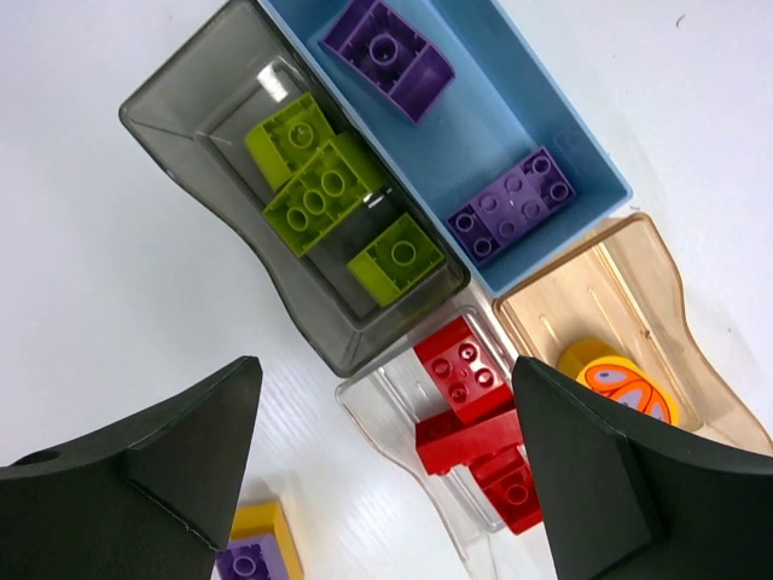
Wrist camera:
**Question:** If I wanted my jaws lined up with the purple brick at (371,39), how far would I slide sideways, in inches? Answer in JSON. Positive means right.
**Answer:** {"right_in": -0.3}

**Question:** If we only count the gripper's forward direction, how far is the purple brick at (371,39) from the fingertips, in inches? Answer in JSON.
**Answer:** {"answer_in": 6.1}

